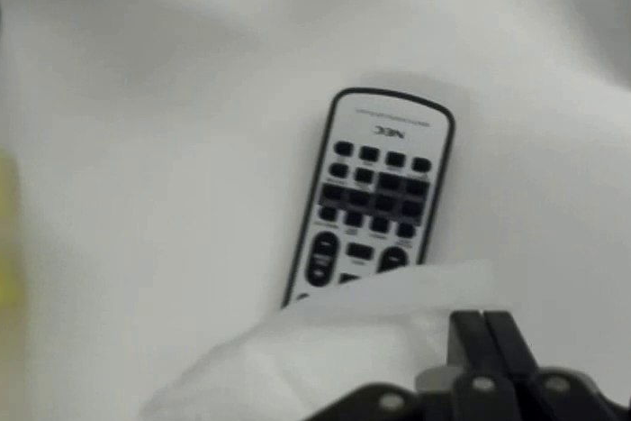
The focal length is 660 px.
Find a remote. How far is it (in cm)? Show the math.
Location: (380, 169)
Endpoints: (310, 191), (433, 220)
Size in the image = √((433 − 310)² + (220 − 191)²) = 126 px
True size ≈ 5.0 cm
Depth = focal length × true size ÷ size in the image = 660 × 5.0 ÷ 126 = 26.2 cm
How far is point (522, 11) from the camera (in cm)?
27.8
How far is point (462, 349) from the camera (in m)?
0.151
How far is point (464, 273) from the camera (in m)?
0.191
